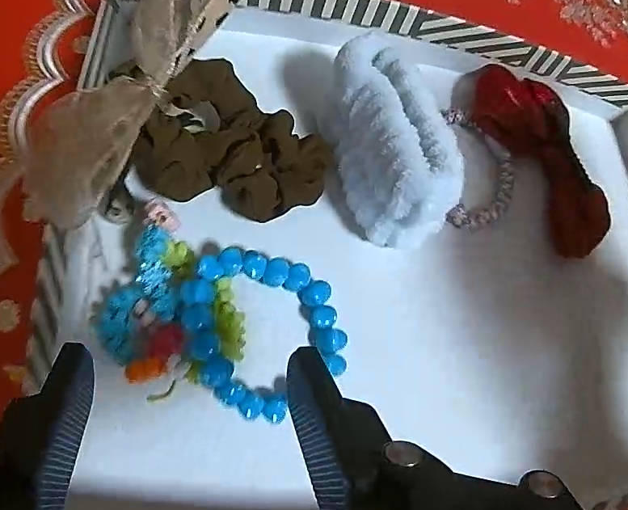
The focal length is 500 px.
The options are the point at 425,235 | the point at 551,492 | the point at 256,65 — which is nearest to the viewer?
the point at 551,492

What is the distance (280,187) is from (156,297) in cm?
6.2

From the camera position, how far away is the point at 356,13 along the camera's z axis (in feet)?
0.718

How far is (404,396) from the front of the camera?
18.9 centimetres

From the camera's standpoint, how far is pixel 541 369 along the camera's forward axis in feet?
0.697

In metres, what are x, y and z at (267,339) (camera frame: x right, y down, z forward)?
(-0.017, 0.031, 0.181)

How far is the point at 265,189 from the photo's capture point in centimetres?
18.2

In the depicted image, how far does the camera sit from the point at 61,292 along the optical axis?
5.77 inches

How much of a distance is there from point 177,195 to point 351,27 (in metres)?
0.124

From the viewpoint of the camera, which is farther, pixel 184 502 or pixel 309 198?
pixel 309 198

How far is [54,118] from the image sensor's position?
14.0 centimetres

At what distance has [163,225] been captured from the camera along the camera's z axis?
16.6cm

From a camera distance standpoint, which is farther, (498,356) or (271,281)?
(498,356)

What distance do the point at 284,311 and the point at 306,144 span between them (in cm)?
6.4

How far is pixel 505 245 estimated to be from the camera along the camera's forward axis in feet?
0.745

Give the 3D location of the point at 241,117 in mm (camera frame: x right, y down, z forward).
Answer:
(-26, -52, 181)

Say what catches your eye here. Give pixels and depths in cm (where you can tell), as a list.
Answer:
- brown scrunchie (235,149): 17.9 cm
- beige mesh bow (128,92)
- pale fluffy scrunchie (388,140): 17.3 cm
- thin pink band (502,189)
- red bow (541,140): 24.0 cm
- blue bead bracelet (275,278)
